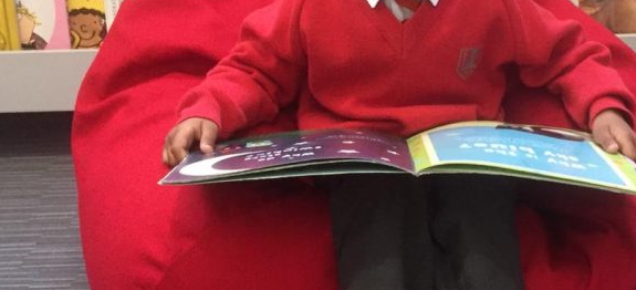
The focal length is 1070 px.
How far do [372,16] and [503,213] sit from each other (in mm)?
284

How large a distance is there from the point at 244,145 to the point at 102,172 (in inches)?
11.5

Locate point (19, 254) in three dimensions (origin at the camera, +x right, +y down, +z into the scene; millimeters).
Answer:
(-465, 170, 1736)

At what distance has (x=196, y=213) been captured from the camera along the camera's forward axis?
120cm

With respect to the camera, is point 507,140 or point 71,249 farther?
point 71,249

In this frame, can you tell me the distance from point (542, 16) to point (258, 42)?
36cm

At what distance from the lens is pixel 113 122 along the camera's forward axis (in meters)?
1.49

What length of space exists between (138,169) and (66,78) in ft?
2.79

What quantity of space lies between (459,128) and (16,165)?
4.00 ft

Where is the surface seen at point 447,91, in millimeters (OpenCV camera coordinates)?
(158, -66, 1296)

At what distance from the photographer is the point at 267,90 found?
134cm

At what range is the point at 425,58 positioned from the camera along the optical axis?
1.26 meters

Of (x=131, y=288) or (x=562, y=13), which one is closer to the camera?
(x=131, y=288)

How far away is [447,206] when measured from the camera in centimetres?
116

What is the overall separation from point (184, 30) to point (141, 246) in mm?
452

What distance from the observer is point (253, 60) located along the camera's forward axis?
1.33 meters

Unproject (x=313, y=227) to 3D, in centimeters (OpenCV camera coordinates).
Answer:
(0, 9, 119)

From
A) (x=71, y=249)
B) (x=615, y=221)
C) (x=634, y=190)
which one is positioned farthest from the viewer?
(x=71, y=249)

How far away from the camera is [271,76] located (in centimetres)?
134

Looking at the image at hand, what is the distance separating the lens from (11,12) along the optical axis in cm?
212

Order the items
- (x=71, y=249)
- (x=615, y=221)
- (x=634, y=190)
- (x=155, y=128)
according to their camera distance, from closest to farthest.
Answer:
1. (x=634, y=190)
2. (x=615, y=221)
3. (x=155, y=128)
4. (x=71, y=249)

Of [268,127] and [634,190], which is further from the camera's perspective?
[268,127]

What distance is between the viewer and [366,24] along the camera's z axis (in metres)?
1.26
